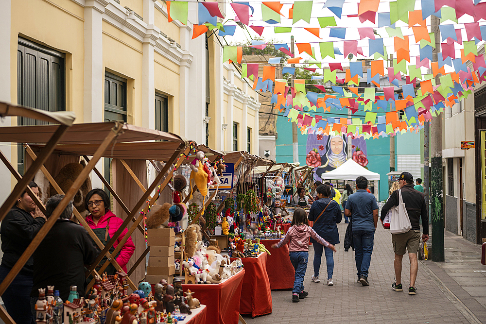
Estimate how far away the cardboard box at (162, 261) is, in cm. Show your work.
Endpoints: (148, 262), (174, 260)
True size ≈ 27.8 cm
Apparent size = √((174 - 148)² + (262 - 260)²) = 26 px
Focal length ≈ 460 px
Distance from the camera = focal length · true size / apparent size = 460 · 27.8 / 26 = 491.8 cm
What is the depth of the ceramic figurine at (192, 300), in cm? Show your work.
Endpoints: (187, 289), (198, 307)
True size ≈ 21.5 cm
Apparent size = √((198 - 187)² + (307 - 289)²) = 21 px
Distance from the camera = focal length · true size / apparent size = 460 · 21.5 / 21 = 471.0 cm
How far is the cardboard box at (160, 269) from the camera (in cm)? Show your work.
Endpoints: (146, 271), (175, 269)
True size ≈ 30.2 cm
Apparent size = √((175 - 146)² + (271 - 269)²) = 29 px
Distance from the camera = focal length · true size / apparent size = 460 · 30.2 / 29 = 479.0 cm
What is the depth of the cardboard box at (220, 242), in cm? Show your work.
Endpoints: (210, 238), (227, 238)
True size ≈ 28.9 cm
Apparent size = 227 - 210 = 17 px
Distance from the camera = focal length · true size / apparent size = 460 · 28.9 / 17 = 782.0 cm
